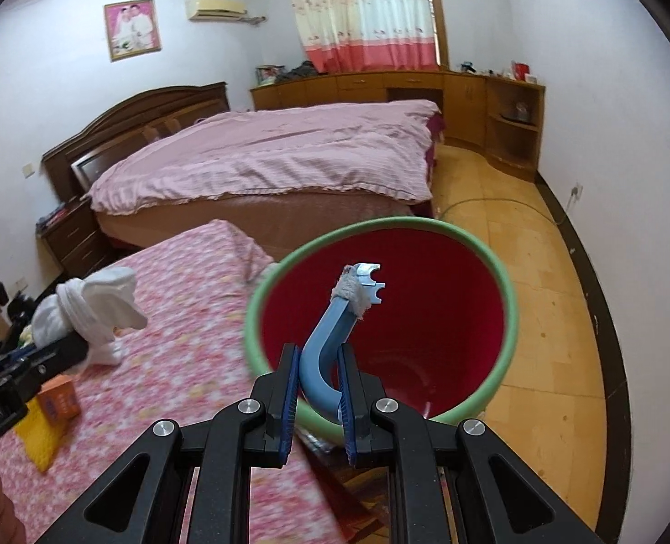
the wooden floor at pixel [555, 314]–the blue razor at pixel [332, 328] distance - 1.150 metres.
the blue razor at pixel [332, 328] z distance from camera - 0.116 metres.
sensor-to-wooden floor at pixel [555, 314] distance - 0.852 metres.
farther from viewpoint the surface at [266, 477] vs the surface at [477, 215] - The surface at [477, 215].
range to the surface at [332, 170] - 0.739 metres.
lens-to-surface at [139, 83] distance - 1.592 metres.
